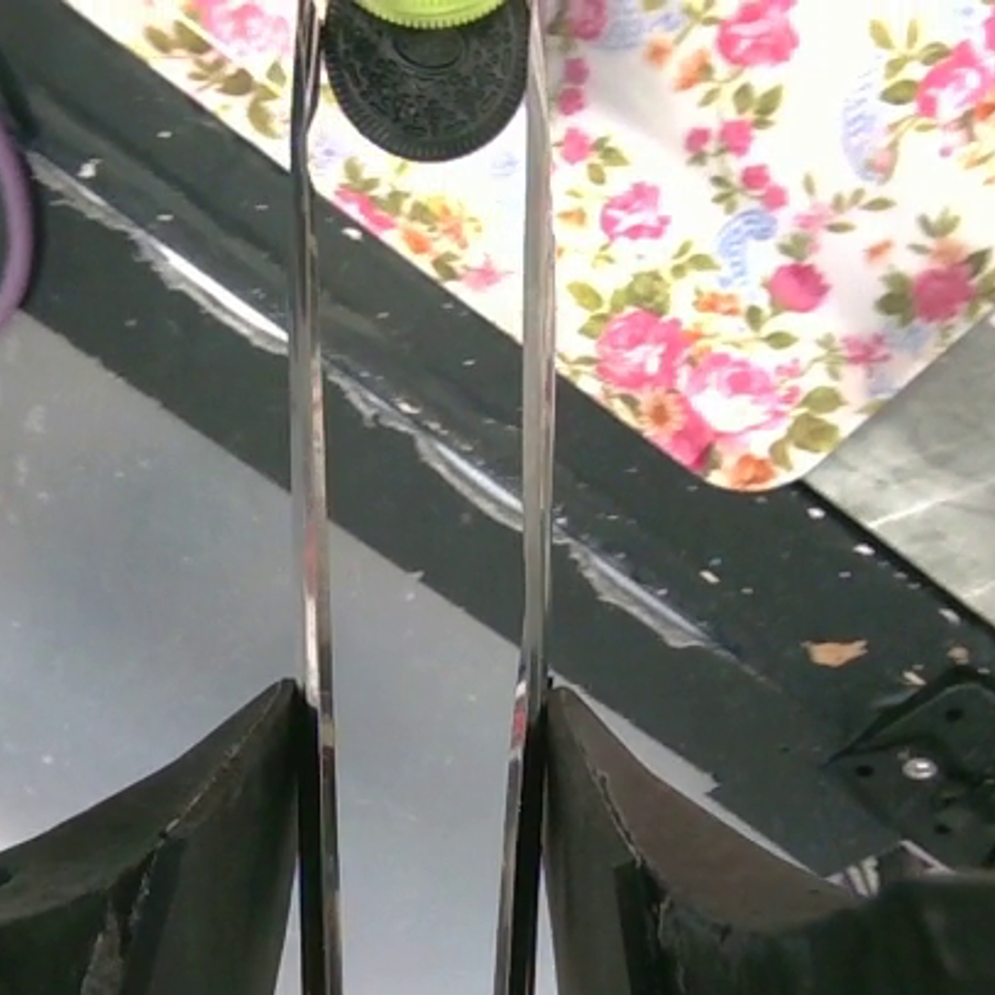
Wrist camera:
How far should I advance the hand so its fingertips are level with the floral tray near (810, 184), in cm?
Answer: 16.3 cm
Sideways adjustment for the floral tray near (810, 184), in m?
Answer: right: 0.098 m
